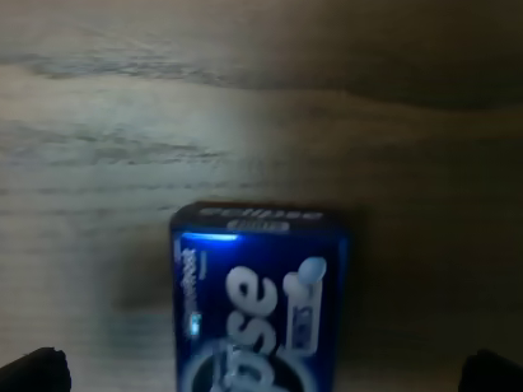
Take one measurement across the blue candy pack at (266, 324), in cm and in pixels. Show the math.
True size ≈ 3.7 cm
Edges: (174, 324), (336, 324)
Size in pixels = 336 - 174 = 162 px
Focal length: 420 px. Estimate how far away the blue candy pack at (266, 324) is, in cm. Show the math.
Depth = focal length × true size / size in pixels = 420 × 3.7 / 162 = 9.6 cm
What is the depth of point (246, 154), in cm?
10.6
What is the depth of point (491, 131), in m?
0.103
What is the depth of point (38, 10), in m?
0.099
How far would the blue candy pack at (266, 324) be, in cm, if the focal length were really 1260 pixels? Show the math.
Depth = focal length × true size / size in pixels = 1260 × 3.7 / 162 = 28.8 cm
